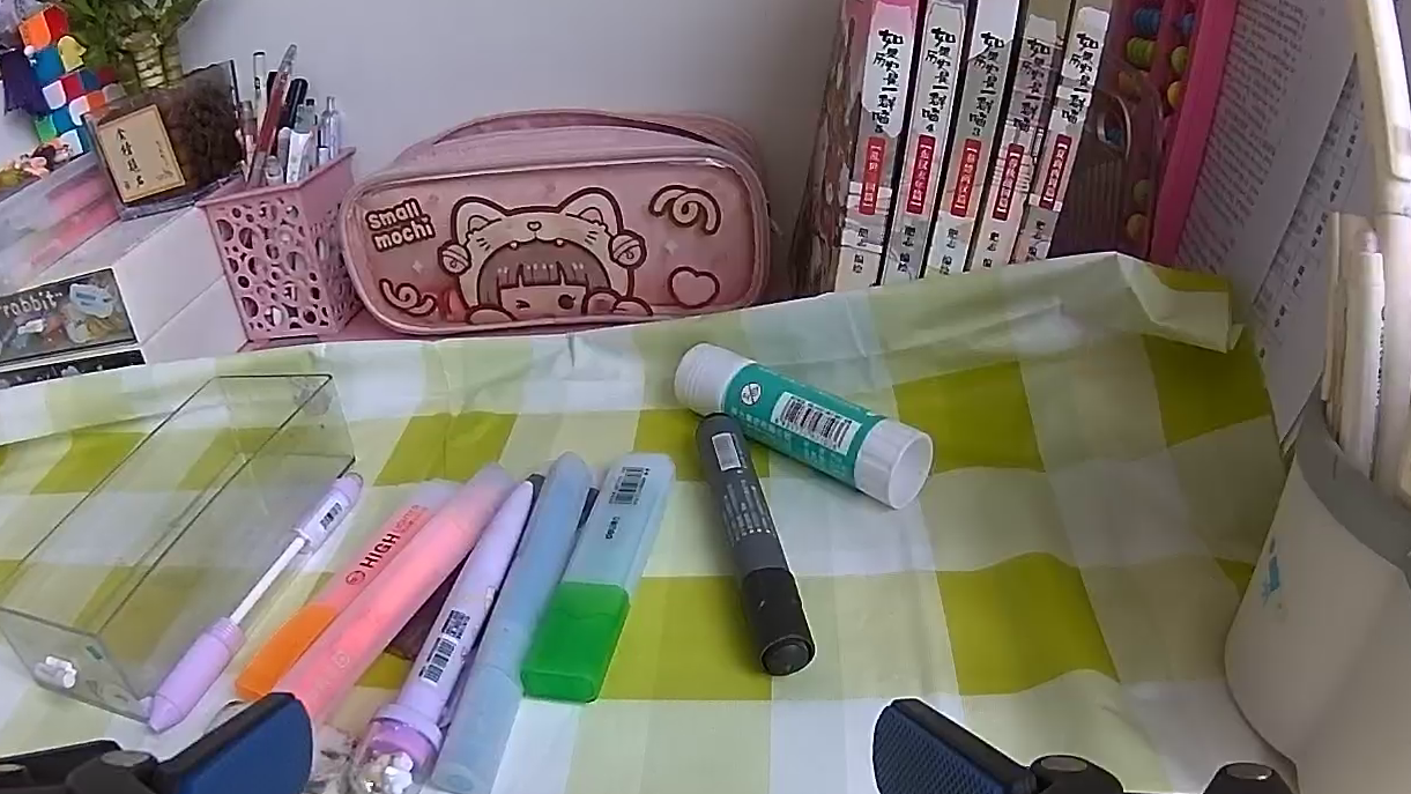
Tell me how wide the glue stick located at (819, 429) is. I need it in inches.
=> 1.1 in
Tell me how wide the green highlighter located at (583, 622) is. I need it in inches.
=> 1.0 in
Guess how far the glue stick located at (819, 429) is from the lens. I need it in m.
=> 0.313 m
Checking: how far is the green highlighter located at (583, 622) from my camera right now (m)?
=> 0.263 m
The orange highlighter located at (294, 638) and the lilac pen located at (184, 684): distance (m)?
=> 0.044 m
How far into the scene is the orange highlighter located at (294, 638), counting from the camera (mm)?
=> 274 mm
